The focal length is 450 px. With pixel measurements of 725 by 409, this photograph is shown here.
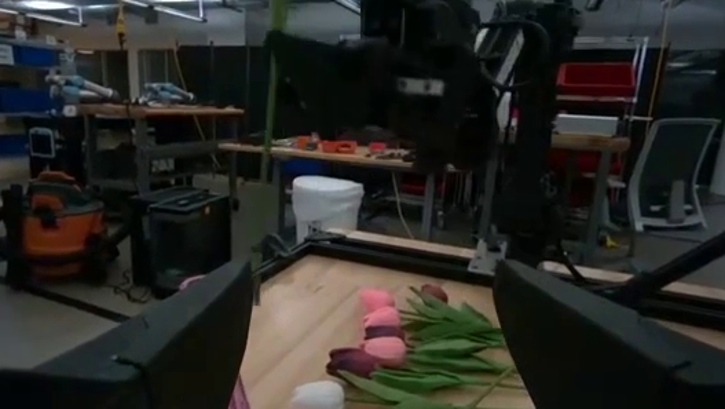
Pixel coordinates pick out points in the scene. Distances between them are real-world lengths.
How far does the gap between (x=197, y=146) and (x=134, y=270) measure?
1.311m

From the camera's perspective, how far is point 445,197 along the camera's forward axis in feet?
11.355

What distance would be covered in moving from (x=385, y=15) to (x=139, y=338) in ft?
1.122

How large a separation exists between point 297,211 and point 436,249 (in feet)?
6.974

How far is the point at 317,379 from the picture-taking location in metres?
0.455

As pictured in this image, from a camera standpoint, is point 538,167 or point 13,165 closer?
point 538,167

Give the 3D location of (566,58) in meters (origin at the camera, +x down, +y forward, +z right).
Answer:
(-0.190, 0.589, 0.264)

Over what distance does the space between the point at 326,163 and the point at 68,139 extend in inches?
81.08

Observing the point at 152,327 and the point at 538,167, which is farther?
the point at 538,167

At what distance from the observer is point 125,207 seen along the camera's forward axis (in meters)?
2.618

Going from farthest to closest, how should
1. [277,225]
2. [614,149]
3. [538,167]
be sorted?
[277,225] > [614,149] > [538,167]

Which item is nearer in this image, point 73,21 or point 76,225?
point 76,225

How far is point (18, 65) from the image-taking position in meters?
4.429

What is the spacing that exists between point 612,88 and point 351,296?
3.733 meters

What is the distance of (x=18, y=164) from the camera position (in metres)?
4.495

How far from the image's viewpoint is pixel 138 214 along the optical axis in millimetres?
2470

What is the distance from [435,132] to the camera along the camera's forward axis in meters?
0.317

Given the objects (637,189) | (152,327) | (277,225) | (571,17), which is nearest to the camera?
(152,327)

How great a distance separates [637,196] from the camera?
8.514ft

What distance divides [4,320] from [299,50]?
2.554m

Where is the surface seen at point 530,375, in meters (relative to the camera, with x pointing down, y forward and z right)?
(0.036, 0.094, 0.035)

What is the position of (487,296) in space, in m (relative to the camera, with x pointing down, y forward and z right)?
(0.139, 0.681, 0.188)

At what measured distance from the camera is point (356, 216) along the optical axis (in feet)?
9.493
